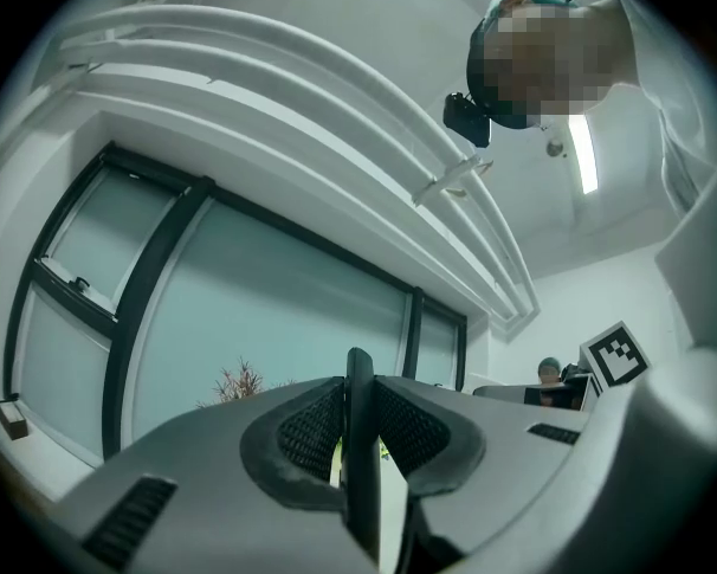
Range to pixel (x=401, y=334)? No need to be exact.
137 centimetres.

how far away is pixel (x=366, y=130) from the camera in this shot
No need to be exact.
64 centimetres.

how far away is pixel (x=353, y=141) from the camera in this shot
No need to be exact.
69 centimetres.

Estimate how far from the lens pixel (x=236, y=308) is. No need to be exact.
79 centimetres.

how far away is pixel (x=366, y=130) from pixel (x=355, y=129)
No need to be exact.
5 centimetres.

From the camera, how far is pixel (x=388, y=359)? No need to be exact.
124 centimetres.

